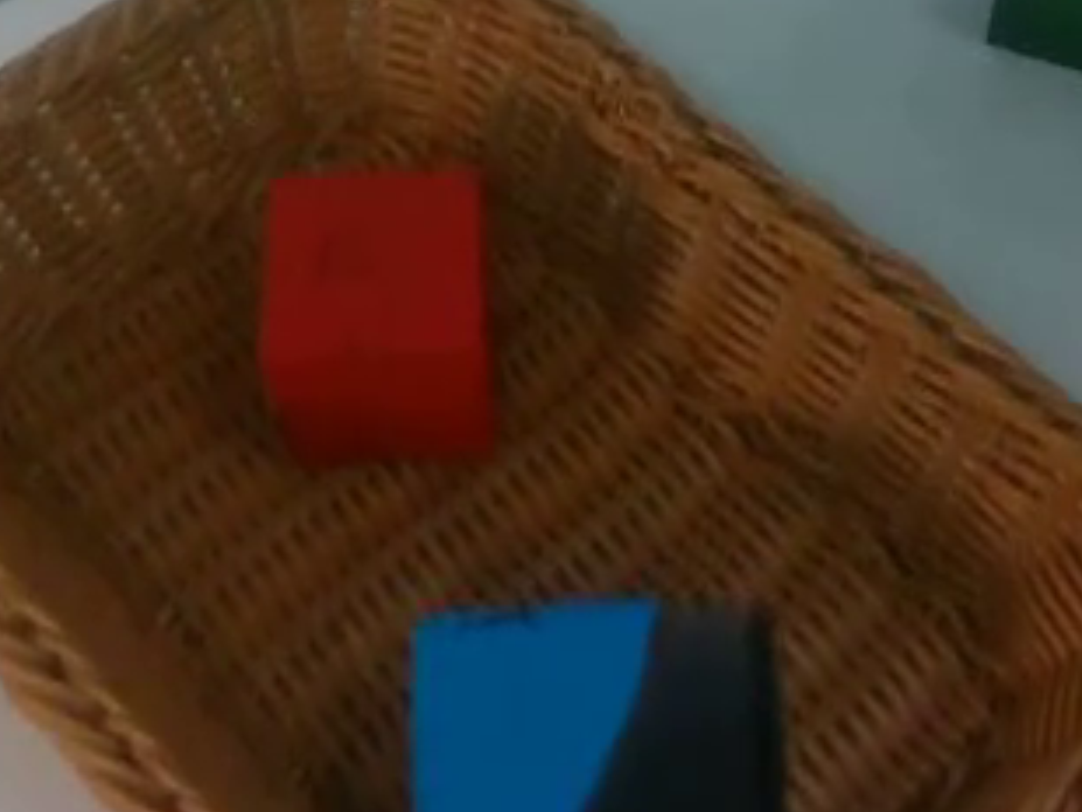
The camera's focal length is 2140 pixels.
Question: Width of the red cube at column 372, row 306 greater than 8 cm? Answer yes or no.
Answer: no

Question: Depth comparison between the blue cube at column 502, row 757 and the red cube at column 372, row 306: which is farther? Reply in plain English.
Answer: Farther: the red cube

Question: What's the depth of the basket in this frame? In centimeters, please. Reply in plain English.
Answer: It's roughly 46.8 cm from the lens.

